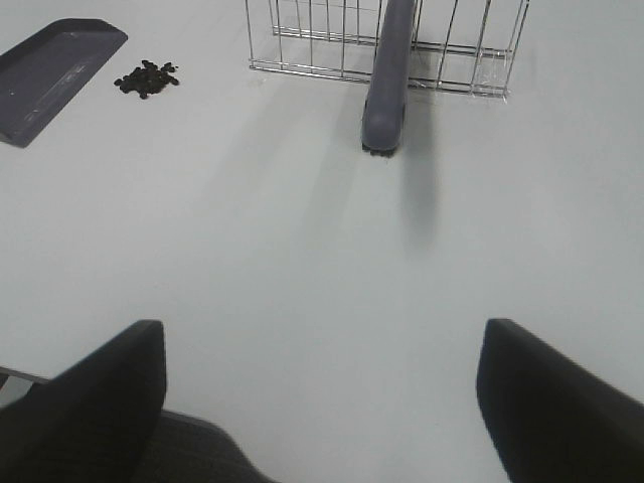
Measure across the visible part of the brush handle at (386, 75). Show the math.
Real size ≈ 3.4 cm
Opposite edges: (373, 74), (409, 79)
Size in pixels = √((409 - 373)² + (79 - 74)²) = 36 px
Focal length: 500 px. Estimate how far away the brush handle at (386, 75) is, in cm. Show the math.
Depth = focal length × real size / size in pixels = 500 × 3.4 / 36 = 47.2 cm
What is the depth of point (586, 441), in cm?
8.1
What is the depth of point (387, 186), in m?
0.47
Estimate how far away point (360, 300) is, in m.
0.39
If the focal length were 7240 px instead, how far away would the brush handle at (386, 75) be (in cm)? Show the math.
Depth = focal length × real size / size in pixels = 7240 × 3.4 / 36 = 683.8 cm
